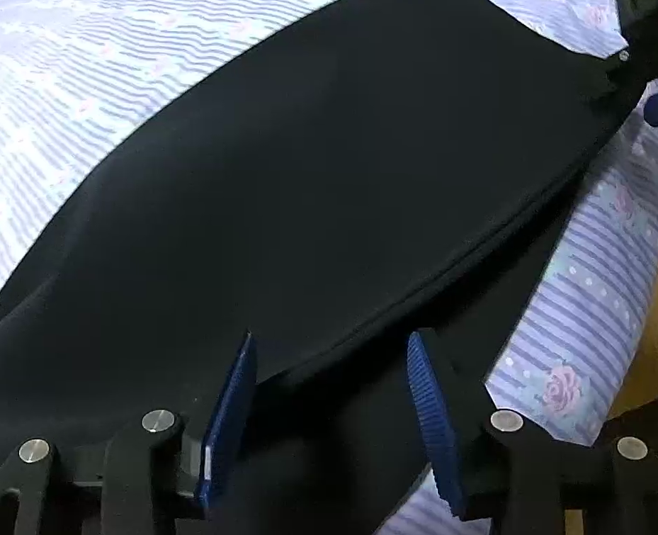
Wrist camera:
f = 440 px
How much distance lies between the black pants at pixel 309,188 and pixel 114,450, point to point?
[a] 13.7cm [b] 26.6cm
[a]
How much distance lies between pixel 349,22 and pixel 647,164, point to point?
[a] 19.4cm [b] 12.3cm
[a]
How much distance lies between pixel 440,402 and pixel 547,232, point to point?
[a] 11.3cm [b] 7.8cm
[a]
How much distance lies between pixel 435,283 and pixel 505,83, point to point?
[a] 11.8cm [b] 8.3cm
[a]
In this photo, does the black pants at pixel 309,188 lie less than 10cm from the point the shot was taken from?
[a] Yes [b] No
[b]
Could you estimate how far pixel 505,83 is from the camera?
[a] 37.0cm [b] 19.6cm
[b]
